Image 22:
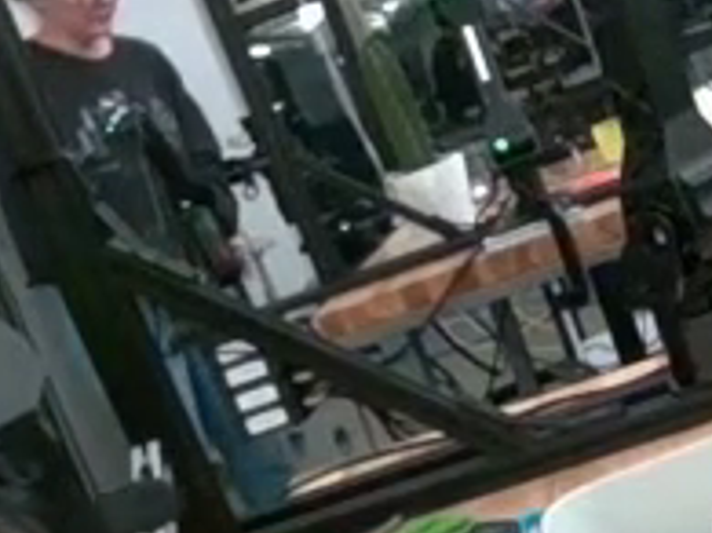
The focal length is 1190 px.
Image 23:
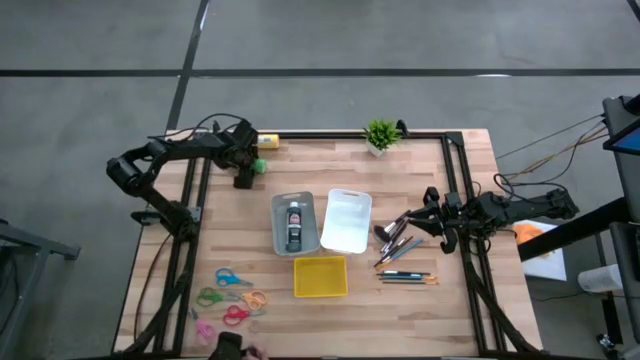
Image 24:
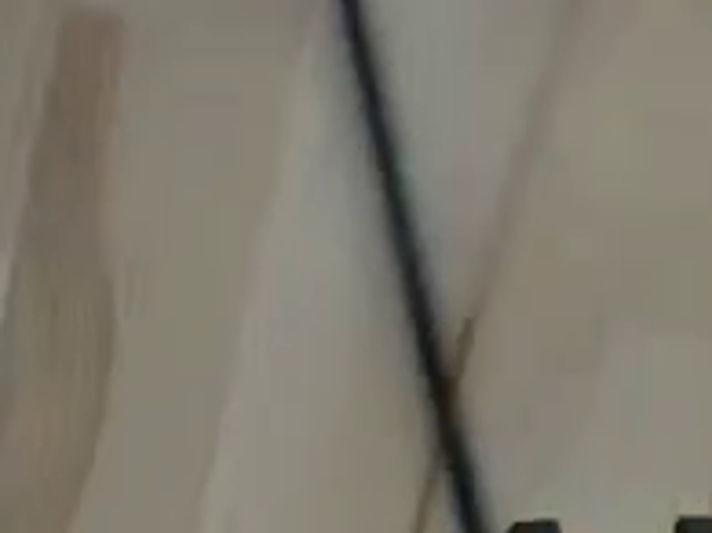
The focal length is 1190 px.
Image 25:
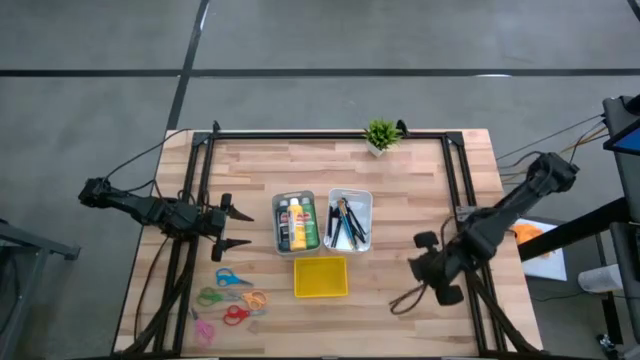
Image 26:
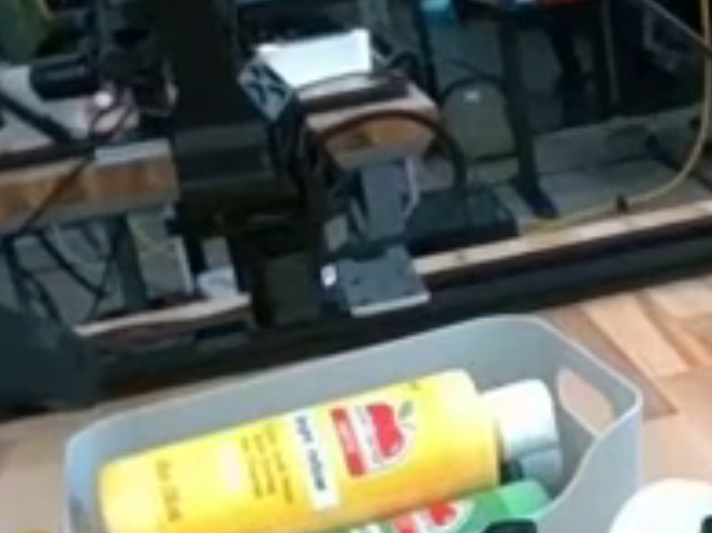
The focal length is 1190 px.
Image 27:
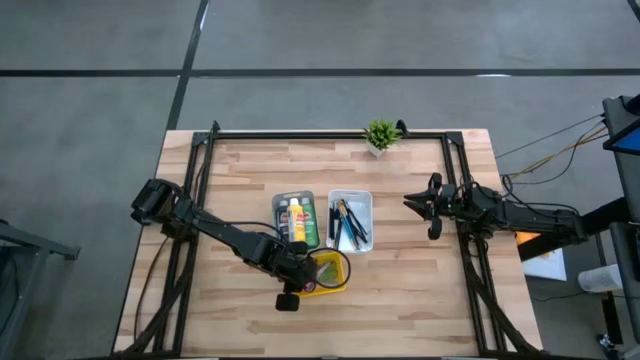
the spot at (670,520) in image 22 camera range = 473 millimeters
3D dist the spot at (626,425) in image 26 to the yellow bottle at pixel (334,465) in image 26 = 101 millimeters
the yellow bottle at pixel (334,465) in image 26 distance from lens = 408 millimeters
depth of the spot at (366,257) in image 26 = 828 millimeters
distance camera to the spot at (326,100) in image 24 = 224 millimeters
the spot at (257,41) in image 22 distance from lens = 2899 millimeters
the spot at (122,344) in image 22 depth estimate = 794 millimeters
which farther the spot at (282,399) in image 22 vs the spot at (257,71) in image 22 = the spot at (257,71) in image 22
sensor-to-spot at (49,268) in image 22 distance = 791 millimeters
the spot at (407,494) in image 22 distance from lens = 782 millimeters
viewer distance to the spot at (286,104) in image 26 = 731 millimeters
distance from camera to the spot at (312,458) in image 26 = 409 millimeters
